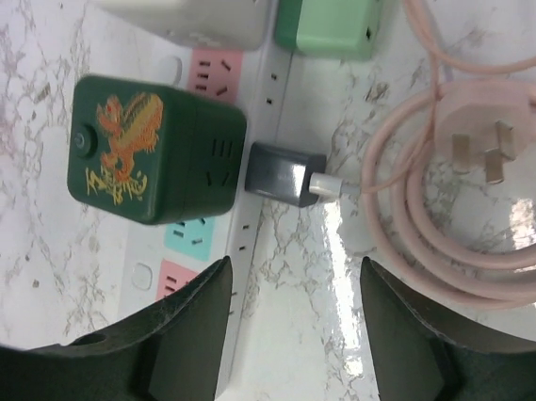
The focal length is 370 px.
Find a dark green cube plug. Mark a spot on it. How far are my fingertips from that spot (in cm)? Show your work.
Where the fingertips would meet: at (295, 268), depth ~ 14.9 cm
Dark green cube plug: at (155, 150), depth ~ 14.0 cm
Ahead = object depth - fingertip depth = 14.0 - 14.9 = -0.9 cm
Right of the fingertips ~ -5.3 cm
Down from the fingertips ~ -4.6 cm
Distance = sqrt(ahead**2 + right**2 + down**2) = sqrt((-0.9)**2 + (-5.3)**2 + (-4.6)**2) = 7.1 cm
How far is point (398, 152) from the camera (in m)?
0.183
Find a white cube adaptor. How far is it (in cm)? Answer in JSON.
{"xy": [203, 19], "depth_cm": 14.5}
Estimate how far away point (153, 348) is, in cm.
7.0
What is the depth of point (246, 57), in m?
0.187
